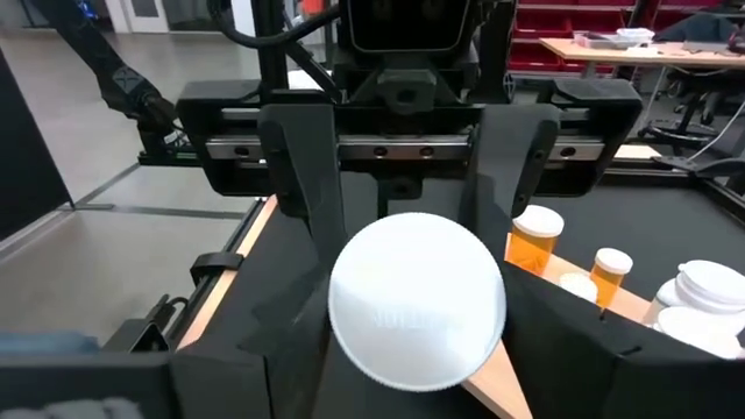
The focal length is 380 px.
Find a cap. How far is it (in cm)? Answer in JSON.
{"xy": [418, 296], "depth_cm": 9.3}
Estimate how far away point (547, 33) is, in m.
3.98
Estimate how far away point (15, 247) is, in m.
1.97
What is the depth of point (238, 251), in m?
0.49
